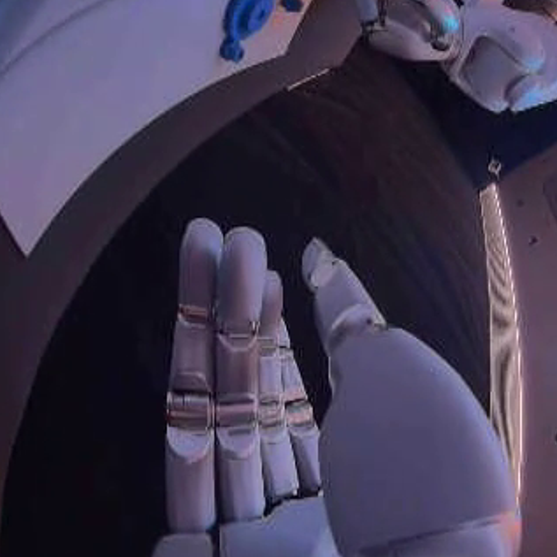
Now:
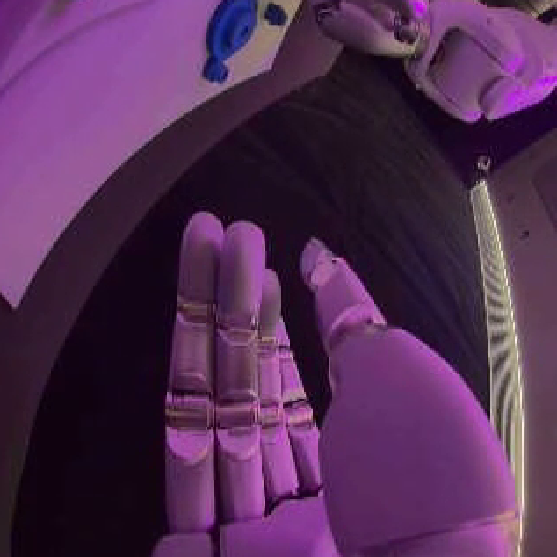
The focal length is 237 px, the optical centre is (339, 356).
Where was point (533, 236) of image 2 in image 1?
[540, 243]
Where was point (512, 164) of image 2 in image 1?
[523, 169]
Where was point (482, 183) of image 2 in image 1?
[492, 186]
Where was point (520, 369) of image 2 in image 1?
[522, 376]
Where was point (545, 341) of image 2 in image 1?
[548, 349]
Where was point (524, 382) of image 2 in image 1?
[524, 388]
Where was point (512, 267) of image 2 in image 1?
[518, 273]
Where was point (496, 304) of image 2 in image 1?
[500, 307]
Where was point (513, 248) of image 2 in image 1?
[520, 254]
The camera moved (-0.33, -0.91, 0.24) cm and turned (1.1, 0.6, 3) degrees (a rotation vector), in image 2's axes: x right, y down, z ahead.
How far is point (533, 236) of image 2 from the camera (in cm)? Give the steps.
Same point in image 1: (540, 243)
Lens distortion: too large to triangulate
Depth by eye ≈ 151.0 cm
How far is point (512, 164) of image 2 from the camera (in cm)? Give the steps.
Same point in image 1: (523, 169)
Lens distortion: too large to triangulate
Depth by eye ≈ 191.4 cm
